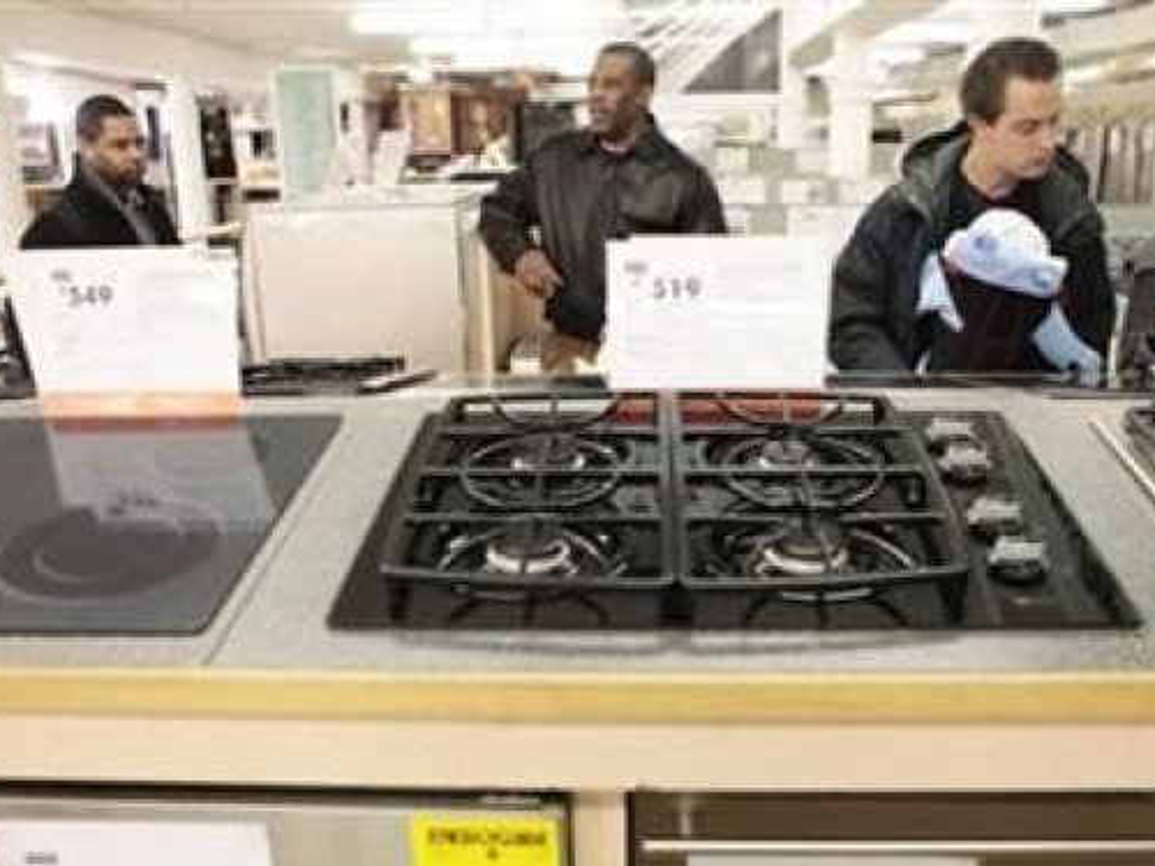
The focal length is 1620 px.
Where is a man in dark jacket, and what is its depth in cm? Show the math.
Location: (957, 199)
Edges: (895, 372), (1059, 58)
Size in the image = sqrt((1059 - 895)**2 + (372 - 58)**2) = 354 px
True size ~ 66.8 cm
Distance from the camera = focal length * true size / size in the image = 1620 * 66.8 / 354 = 305.7 cm
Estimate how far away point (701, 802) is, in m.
1.471
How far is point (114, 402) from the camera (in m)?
1.875
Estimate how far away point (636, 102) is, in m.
4.023
